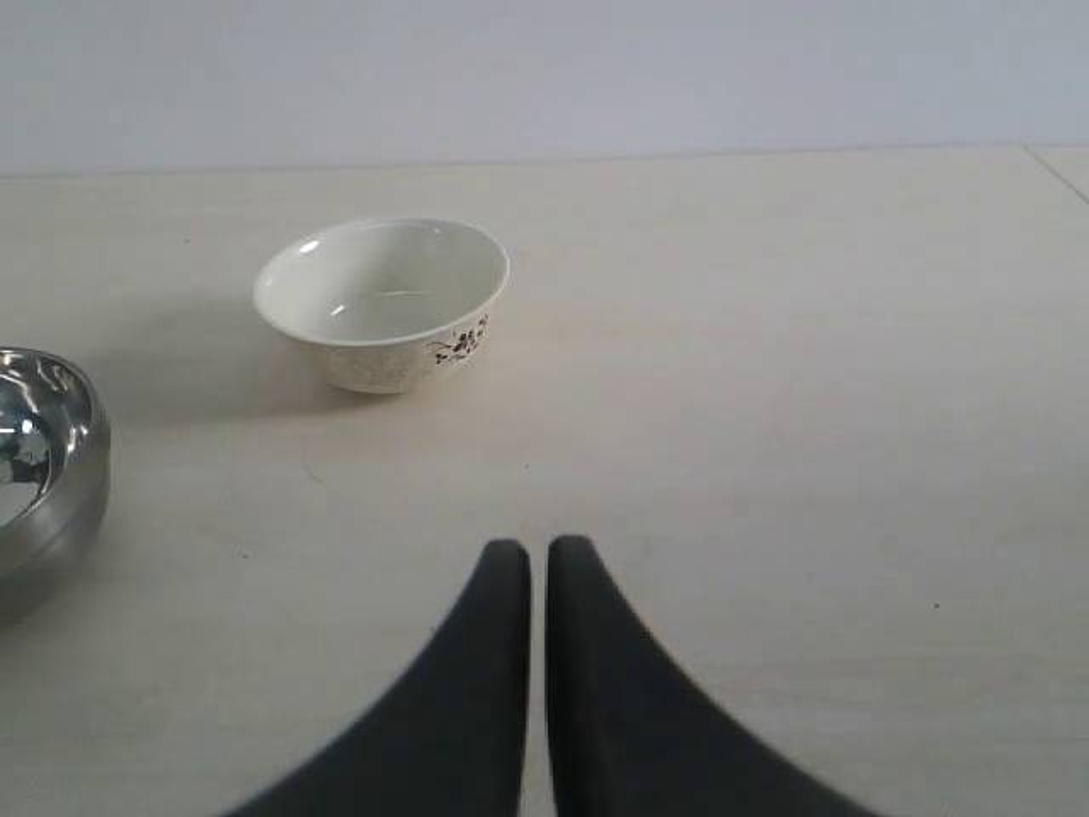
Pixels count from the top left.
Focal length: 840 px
The real width of the white bowl is roughly 11 cm.
